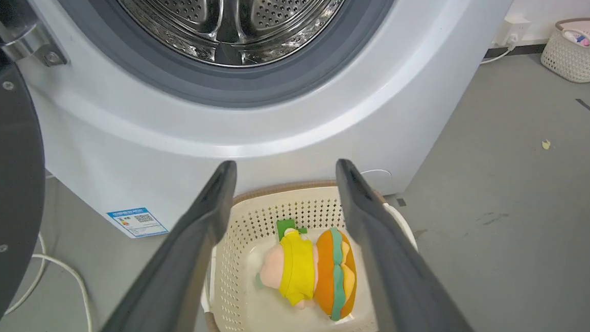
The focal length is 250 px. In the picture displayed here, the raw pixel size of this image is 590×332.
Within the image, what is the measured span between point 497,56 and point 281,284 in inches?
46.52

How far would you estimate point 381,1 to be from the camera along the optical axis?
0.258m

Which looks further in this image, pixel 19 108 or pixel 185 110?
pixel 185 110

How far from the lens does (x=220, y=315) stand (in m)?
0.354

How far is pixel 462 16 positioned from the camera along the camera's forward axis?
0.267 m

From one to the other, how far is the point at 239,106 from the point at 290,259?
0.879 feet

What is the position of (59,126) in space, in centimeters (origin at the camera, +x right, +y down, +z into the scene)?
(-28.2, -4.7, 28.5)

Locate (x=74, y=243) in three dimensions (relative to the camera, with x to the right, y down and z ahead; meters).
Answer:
(-0.494, 0.175, 0.546)

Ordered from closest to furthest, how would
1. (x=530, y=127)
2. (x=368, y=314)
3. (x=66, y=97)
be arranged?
1. (x=66, y=97)
2. (x=368, y=314)
3. (x=530, y=127)

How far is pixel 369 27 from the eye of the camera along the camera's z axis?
0.915ft

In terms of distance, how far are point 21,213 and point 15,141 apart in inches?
2.93

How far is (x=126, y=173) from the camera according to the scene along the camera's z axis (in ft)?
1.207

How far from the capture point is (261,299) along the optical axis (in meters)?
0.475

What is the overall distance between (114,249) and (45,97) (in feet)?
1.309

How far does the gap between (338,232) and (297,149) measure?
17.9 cm

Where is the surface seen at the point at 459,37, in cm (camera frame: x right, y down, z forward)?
(19.6, -15.3, 28.6)

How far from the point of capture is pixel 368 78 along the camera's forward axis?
0.333 metres

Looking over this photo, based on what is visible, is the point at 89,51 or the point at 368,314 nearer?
the point at 89,51

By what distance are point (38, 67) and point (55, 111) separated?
5.0 centimetres

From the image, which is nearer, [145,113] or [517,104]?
[145,113]

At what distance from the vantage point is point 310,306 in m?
0.467

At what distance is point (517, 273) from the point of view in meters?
0.497

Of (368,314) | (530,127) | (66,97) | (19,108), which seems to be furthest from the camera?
(530,127)
